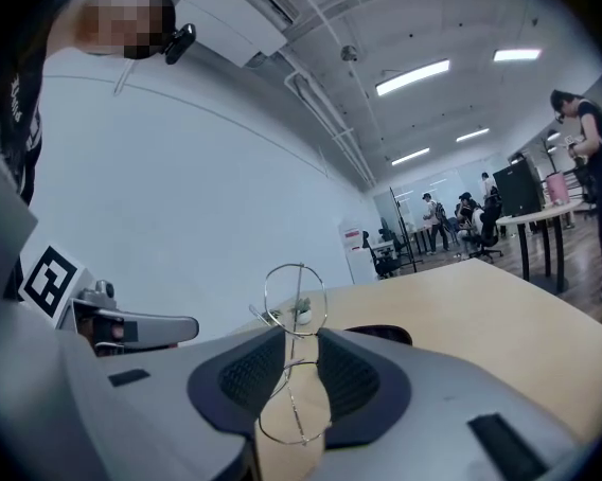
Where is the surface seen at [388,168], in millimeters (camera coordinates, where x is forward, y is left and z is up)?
(4397, -2704, 2240)

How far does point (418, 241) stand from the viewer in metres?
4.010

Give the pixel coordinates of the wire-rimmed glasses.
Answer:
[295, 299]

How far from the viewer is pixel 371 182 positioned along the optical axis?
462.8 cm

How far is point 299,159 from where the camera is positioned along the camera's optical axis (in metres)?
1.851

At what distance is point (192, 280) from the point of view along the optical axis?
58.8 cm

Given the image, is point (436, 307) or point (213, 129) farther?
point (213, 129)

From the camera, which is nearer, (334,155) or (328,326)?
(328,326)

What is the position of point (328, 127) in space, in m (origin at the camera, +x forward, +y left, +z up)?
(2.189, -0.417, 1.757)

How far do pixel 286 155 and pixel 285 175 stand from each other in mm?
340

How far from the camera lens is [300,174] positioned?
1.746 metres

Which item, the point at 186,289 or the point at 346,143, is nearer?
the point at 186,289

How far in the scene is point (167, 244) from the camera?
0.547m

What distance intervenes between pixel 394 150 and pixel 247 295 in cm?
544.2

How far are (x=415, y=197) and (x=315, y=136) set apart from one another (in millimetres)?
3386

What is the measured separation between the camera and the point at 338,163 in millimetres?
3537

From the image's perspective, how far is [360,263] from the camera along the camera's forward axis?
2081 mm

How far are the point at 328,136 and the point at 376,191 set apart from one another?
2.460 metres
